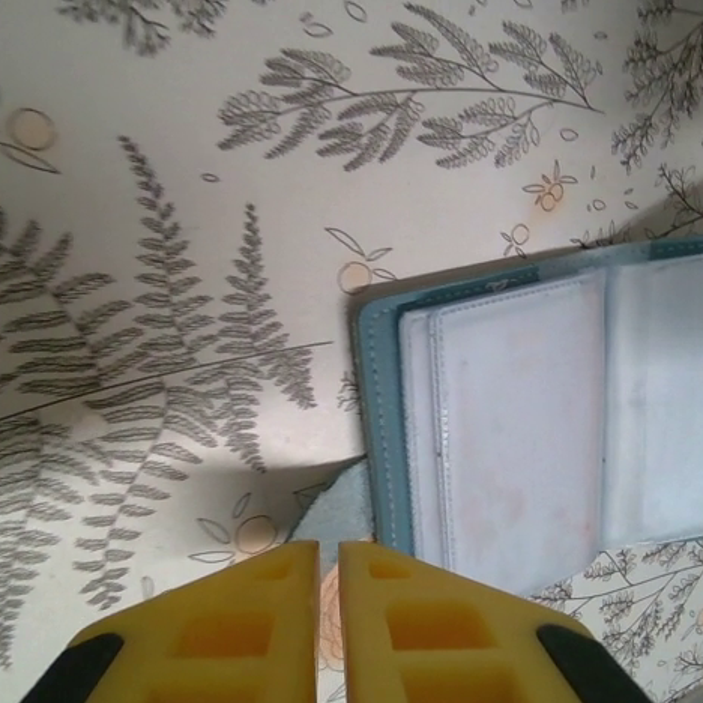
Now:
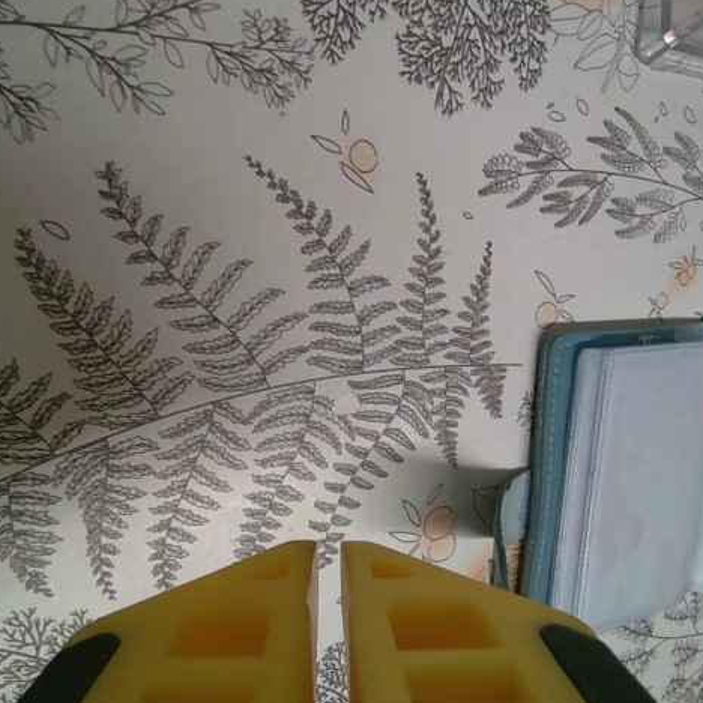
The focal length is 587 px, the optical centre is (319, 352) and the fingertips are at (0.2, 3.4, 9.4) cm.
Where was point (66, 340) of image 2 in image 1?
out of view
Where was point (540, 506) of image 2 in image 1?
[381, 498]
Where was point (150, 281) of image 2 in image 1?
out of view
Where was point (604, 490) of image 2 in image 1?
[461, 468]
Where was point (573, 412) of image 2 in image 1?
[404, 387]
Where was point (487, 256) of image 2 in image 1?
[250, 222]
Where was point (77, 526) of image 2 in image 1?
out of view
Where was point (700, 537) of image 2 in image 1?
[608, 491]
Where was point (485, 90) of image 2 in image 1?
[200, 13]
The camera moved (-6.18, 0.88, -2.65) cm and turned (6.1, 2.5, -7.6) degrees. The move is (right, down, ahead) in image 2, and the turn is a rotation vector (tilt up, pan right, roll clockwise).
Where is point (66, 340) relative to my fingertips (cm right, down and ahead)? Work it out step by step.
In image 1: out of view, so can't triangulate
Depth by eye ≈ 11.2 cm
Right of the camera = (x − centre x) × depth / focal length = (66 − 319) × 11.2 / 587 = -4.8 cm
Down from the camera = (y − centre y) × depth / focal length = (340 − 352) × 11.2 / 587 = -0.2 cm
From the fingertips = (right, down, depth) − fingertips = (-4.8, -0.2, 11.2) − (0.2, 3.4, 9.4) = (-5.0, -3.6, 1.8) cm
Between the fingers? no
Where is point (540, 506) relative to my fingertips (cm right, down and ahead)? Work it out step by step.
In image 1: (381, 498)
Lens distortion: small
Without the rotation = (381, 498) rotated by (-6.1, -2.5, 7.6) degrees = (332, 571)
Shift in x = 332 − 540 = -208 px
Pixels from centre = 332 − 319 = 13 px
Depth = (focal length × move right − pixels from centre × move ahead) / shift = (587 × (-6.18) − 13 × (-2.65)) / (-208) = (-3627.66 − (-34.45)) / (-208) = -3593.21 / (-208) = 17.3 cm
Right of the camera = (x − centre x) × depth / focal length = (540 − 319) × 17.3 / 587 = 6.5 cm
Down from the camera = (y − centre y) × depth / focal length = (506 − 352) × 17.3 / 587 = 4.5 cm
From the fingertips = (right, down, depth) − fingertips = (6.5, 4.5, 17.3) − (0.2, 3.4, 9.4) = (6.3, 1.1, 7.9) cm
Between the fingers? no
